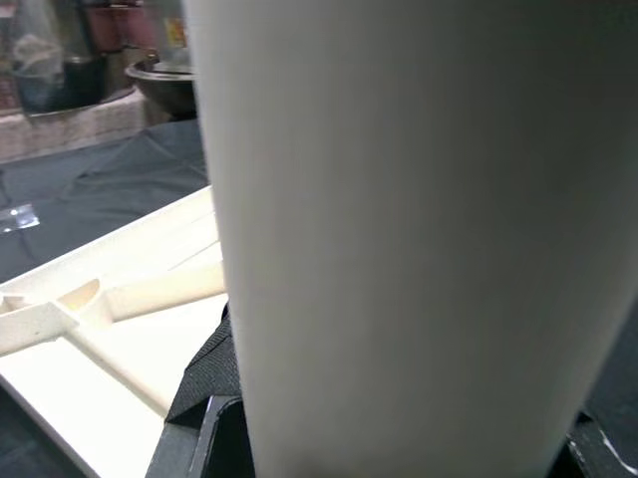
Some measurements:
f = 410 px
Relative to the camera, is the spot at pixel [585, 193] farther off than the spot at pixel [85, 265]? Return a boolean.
False
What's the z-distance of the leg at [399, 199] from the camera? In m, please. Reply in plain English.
Roughly 0.045 m.
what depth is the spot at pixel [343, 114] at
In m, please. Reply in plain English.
0.043 m from the camera.
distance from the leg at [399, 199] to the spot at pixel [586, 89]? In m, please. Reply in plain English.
roughly 0.021 m
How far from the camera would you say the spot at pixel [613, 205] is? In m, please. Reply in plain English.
The camera is 0.046 m from the spot at pixel [613, 205].
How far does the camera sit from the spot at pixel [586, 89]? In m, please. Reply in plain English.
Somewhere near 0.040 m.
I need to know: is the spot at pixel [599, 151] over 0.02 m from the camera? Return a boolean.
True
